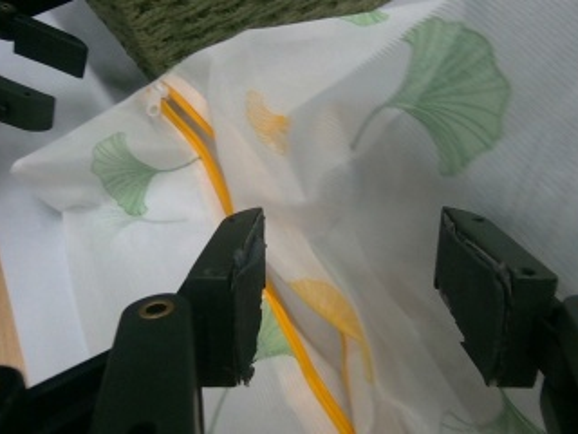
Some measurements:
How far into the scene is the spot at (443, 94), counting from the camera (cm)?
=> around 11.8 centimetres
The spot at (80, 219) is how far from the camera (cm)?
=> around 24.1 centimetres
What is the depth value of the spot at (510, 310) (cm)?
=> around 6.7 centimetres
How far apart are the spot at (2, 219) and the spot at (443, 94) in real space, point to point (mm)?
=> around 265 millimetres
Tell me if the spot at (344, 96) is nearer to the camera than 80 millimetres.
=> no
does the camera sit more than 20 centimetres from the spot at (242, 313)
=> no
